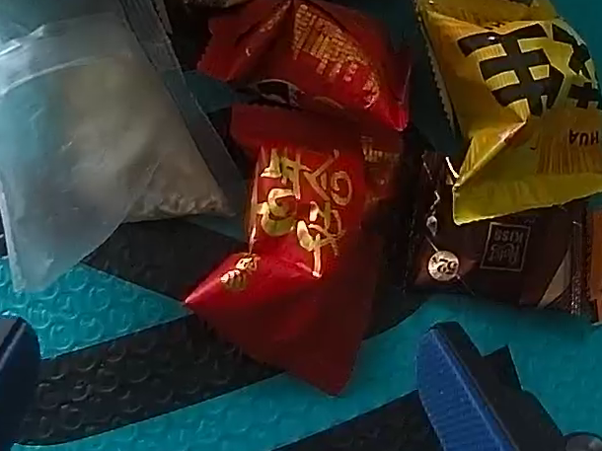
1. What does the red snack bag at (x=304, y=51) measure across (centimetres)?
3.0
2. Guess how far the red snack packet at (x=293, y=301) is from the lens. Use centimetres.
15.0
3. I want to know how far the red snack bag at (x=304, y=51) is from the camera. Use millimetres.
161
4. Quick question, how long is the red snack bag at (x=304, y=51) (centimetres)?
5.8
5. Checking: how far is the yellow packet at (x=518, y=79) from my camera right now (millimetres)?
148
